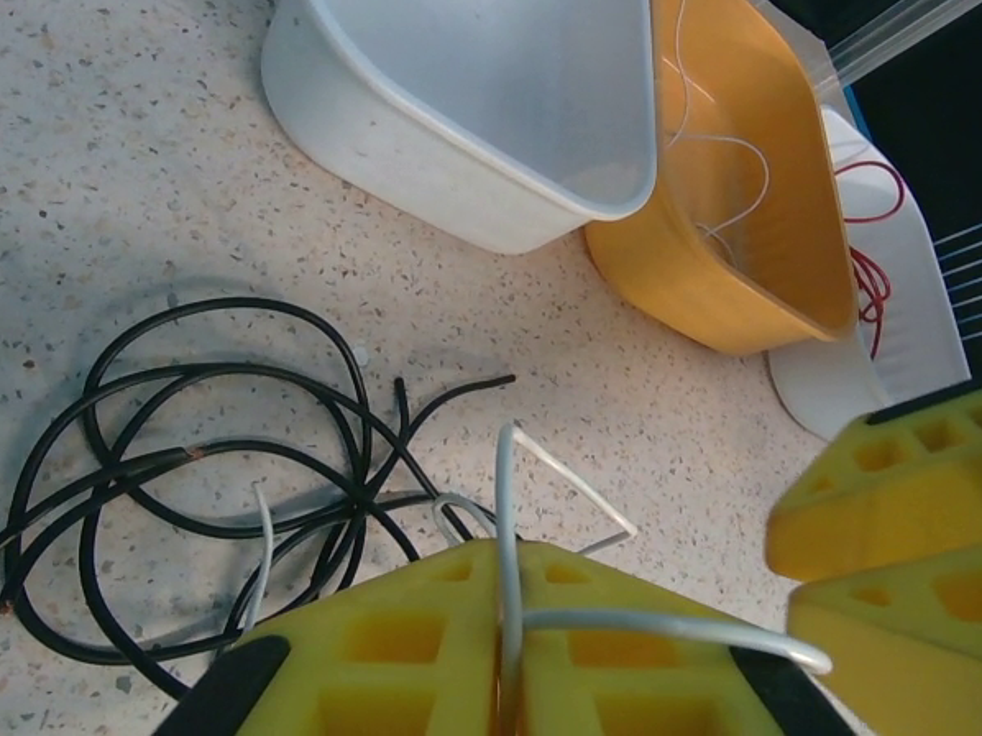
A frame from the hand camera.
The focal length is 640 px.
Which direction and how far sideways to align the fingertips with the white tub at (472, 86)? Close to 2.0 centimeters left.
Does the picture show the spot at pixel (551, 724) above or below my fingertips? The spot at pixel (551, 724) appears below the fingertips in the picture.
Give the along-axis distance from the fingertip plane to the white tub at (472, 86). About 27.1 centimeters.
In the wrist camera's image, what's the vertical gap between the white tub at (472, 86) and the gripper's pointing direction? Moving 4.2 centimeters up aligns it.
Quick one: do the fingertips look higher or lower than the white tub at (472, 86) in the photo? In the photo, the fingertips appear lower than the white tub at (472, 86).
